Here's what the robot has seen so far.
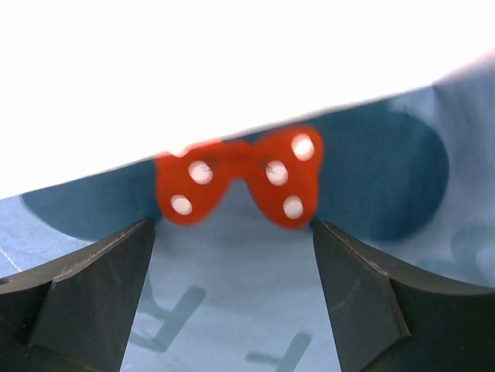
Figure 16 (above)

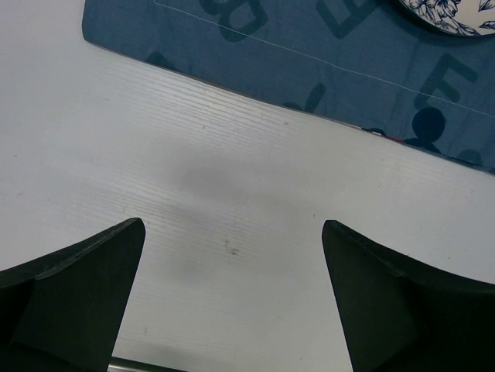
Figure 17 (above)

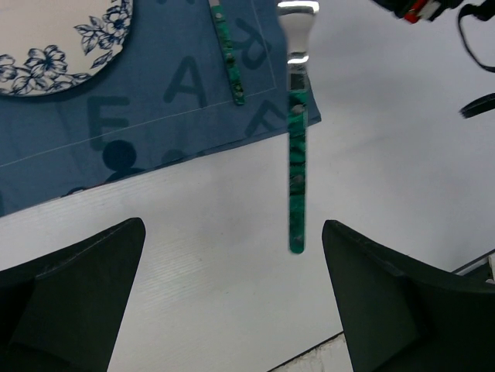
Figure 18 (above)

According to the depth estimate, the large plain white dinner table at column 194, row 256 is 0.355 m from the camera.
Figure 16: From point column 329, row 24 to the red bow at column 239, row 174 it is 0.068 m.
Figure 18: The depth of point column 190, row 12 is 0.345 m.
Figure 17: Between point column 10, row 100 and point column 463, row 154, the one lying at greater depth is point column 463, row 154.
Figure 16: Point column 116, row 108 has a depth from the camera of 0.121 m.
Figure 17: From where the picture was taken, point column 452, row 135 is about 0.294 m away.
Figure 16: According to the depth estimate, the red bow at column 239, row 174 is 0.136 m from the camera.
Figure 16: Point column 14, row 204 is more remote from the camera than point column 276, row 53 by 0.023 m.
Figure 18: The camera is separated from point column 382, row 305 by 0.085 m.
